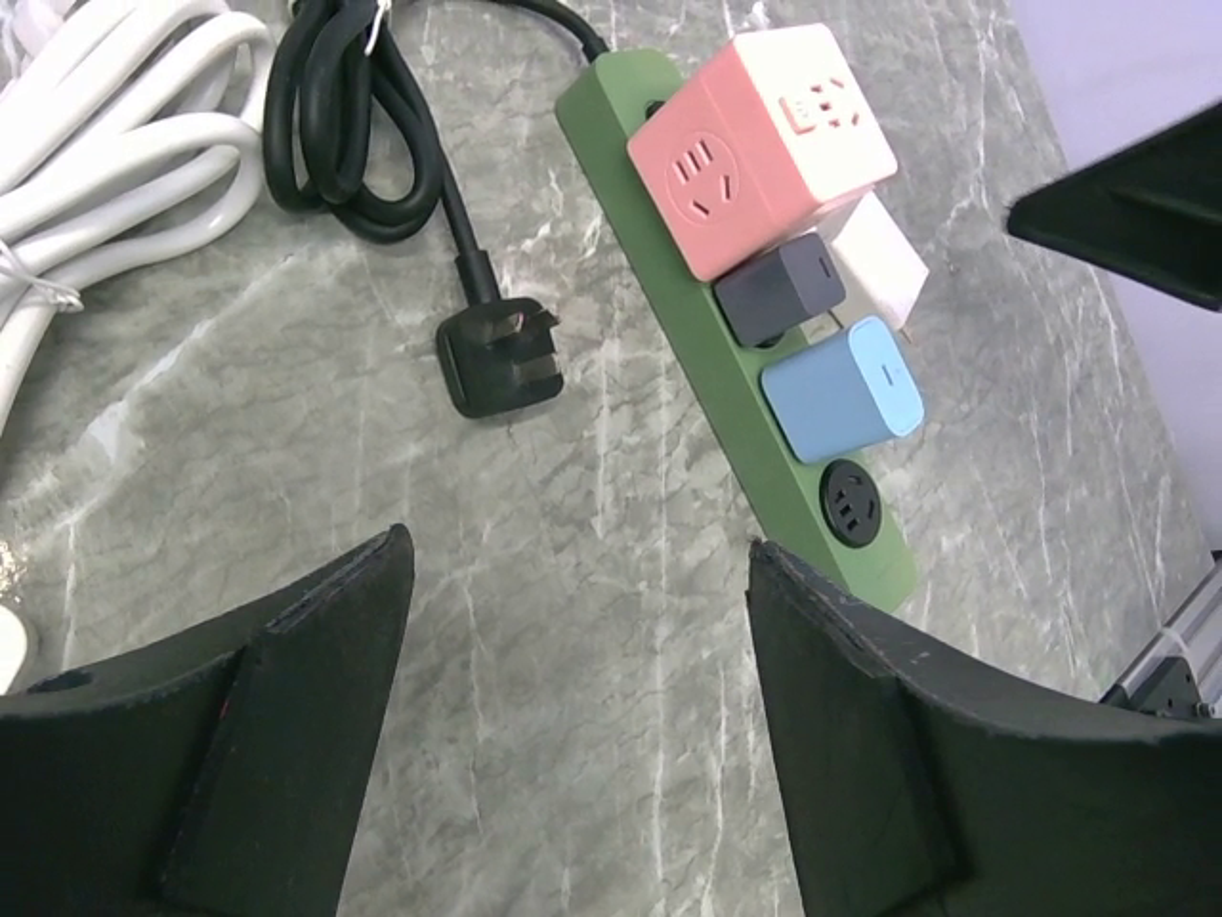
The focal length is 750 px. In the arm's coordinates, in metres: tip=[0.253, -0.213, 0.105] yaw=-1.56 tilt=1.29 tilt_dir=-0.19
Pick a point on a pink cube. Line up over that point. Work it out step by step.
Pink cube: at (770, 138)
Where the gripper would land: (409, 606)
Error right in the picture: about 0.067 m
Error up in the picture: about 0.141 m
Picture right, in the arm's axes = (cos(yaw), sin(yaw)) = (cos(-1.56), sin(-1.56)) = (0.011, -1.000)
Picture up, in the arm's axes = (-sin(yaw), cos(yaw)) = (1.000, 0.011)
Move = error right * picture right + error up * picture up = 0.067 * (0.011, -1.000) + 0.141 * (1.000, 0.011) = (0.142, -0.065) m
Target = tip + move = (0.253, -0.213) + (0.142, -0.065) = (0.395, -0.278) m
Length of the move = sqrt(0.142^2 + (-0.065)^2) = 0.156 m
Lined up already (within 0.02 m)? 0.156 >= 0.02, so no
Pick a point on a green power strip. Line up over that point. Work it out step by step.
Green power strip: at (600, 113)
Where the gripper would land: (409, 606)
Error right in the picture: about 0.044 m
Error up in the picture: about 0.188 m
Picture right, in the arm's axes = (cos(yaw), sin(yaw)) = (cos(-1.56), sin(-1.56)) = (0.011, -1.000)
Picture up, in the arm's axes = (-sin(yaw), cos(yaw)) = (1.000, 0.011)
Move = error right * picture right + error up * picture up = 0.044 * (0.011, -1.000) + 0.188 * (1.000, 0.011) = (0.188, -0.042) m
Target = tip + move = (0.253, -0.213) + (0.188, -0.042) = (0.441, -0.255) m
Length of the move = sqrt(0.188^2 + (-0.042)^2) = 0.193 m
Lined up already (within 0.02 m)? 0.193 >= 0.02, so no
